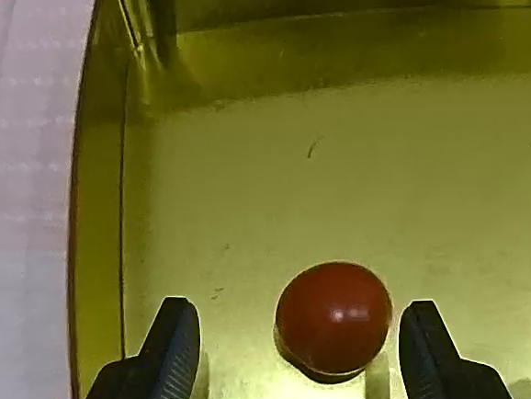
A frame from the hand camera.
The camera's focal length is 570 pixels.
With the tin at (99, 133) as the goal, is the required motion of the tomato at (332, 314) to the left or to the right in the image?
Answer: left
Is a finger opening of 6.4 cm too small for the tomato at (332, 314)?
Answer: No.
Up or down in the image: which way must the tomato at (332, 314) move to reach the tin at (99, 133)?
Answer: up
